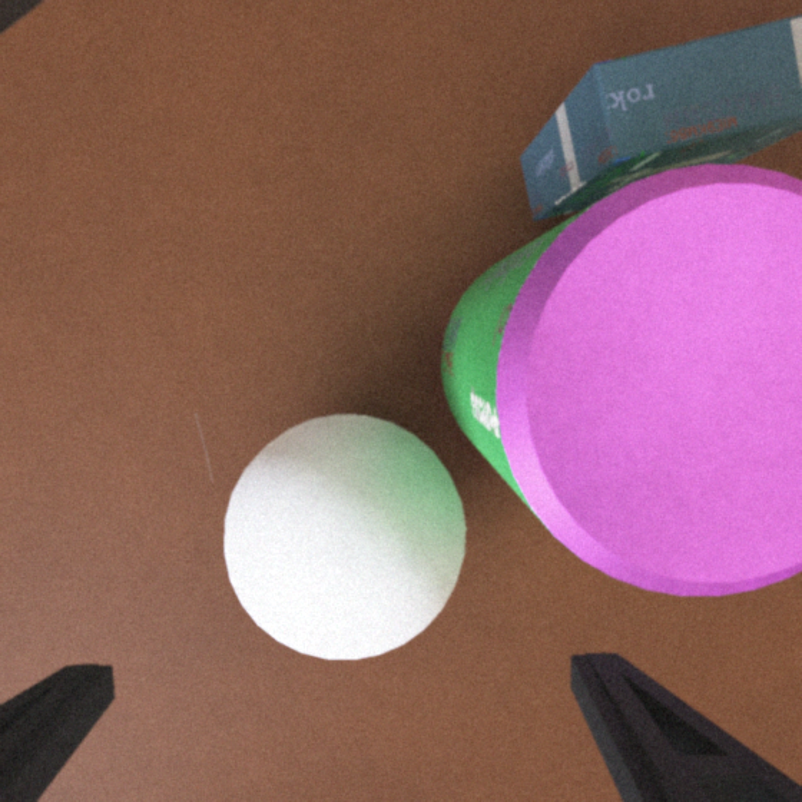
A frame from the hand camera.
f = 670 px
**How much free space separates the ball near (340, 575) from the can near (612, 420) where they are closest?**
approx. 1 cm

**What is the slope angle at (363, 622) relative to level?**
approx. 24 deg

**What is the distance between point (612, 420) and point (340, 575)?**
approx. 8 cm

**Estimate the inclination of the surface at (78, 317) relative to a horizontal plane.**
approx. 0 deg

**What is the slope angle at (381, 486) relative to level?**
approx. 38 deg

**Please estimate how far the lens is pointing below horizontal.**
approx. 84 deg

